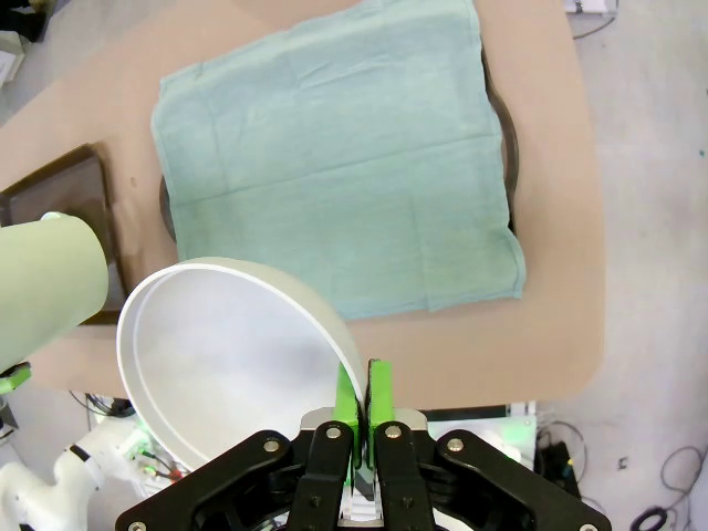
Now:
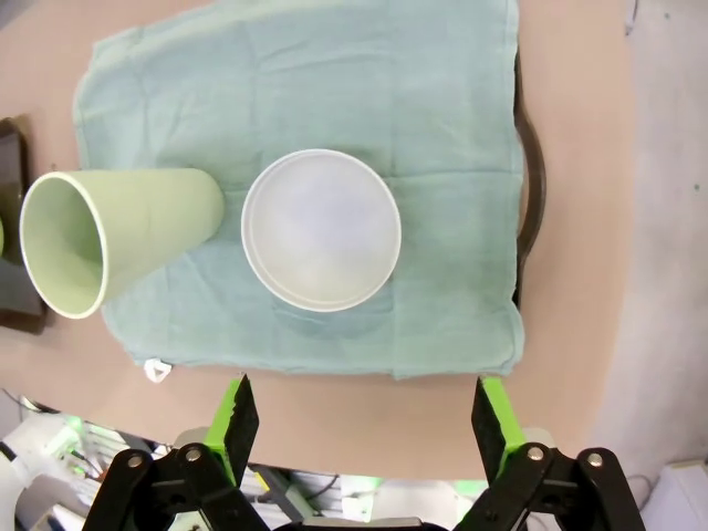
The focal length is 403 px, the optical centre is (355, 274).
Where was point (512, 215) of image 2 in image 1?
[498, 166]
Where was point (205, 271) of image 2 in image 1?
[272, 244]
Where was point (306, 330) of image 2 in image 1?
[356, 277]
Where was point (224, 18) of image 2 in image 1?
[268, 52]
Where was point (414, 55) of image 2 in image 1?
[410, 63]
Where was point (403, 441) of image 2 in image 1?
[443, 371]
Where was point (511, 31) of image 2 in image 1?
[475, 34]
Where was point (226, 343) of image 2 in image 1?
hidden
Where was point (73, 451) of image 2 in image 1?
[144, 452]
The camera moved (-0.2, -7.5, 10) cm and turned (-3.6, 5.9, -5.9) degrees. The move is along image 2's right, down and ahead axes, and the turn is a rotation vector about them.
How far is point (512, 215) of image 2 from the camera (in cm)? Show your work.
Match in image 1: (498, 166)
Lens distortion: too large to triangulate
Estimated depth ≈ 28.5 cm
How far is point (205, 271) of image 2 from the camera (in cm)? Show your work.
Match in image 1: (272, 244)
Lens distortion: too large to triangulate
Estimated depth ≈ 35.4 cm
